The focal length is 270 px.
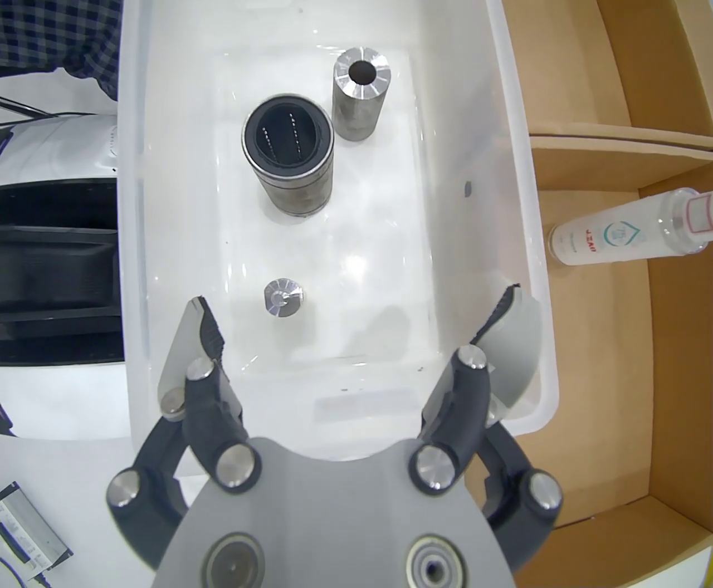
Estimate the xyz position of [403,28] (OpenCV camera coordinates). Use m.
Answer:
(0.046, -0.211, 0.206)

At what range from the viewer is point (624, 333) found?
0.227m

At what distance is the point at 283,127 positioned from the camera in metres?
0.160

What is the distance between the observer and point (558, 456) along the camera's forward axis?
0.722 feet

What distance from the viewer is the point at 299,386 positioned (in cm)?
20.9

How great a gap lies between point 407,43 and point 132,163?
0.770 ft

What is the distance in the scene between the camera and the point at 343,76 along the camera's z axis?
16.6cm

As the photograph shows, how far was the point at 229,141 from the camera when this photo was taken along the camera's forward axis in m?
0.209

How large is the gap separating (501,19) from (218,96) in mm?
205

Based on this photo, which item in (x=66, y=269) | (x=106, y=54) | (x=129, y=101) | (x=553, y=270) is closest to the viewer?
(x=129, y=101)

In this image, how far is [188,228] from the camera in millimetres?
177

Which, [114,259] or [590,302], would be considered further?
[114,259]

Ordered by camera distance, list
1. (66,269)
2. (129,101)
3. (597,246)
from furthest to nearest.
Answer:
(66,269) > (597,246) > (129,101)

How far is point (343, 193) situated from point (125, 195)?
143 millimetres

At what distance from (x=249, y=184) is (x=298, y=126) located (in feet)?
0.234

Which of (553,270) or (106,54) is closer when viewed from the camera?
(553,270)

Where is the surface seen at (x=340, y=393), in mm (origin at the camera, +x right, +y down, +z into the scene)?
(-7, 88, 210)

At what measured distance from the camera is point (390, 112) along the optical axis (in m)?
0.219

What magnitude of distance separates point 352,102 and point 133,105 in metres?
0.122

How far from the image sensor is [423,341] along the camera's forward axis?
0.713 ft

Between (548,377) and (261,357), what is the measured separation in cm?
18.6

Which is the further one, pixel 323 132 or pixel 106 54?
pixel 106 54

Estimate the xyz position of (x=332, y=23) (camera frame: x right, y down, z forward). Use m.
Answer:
(-0.012, -0.206, 0.199)
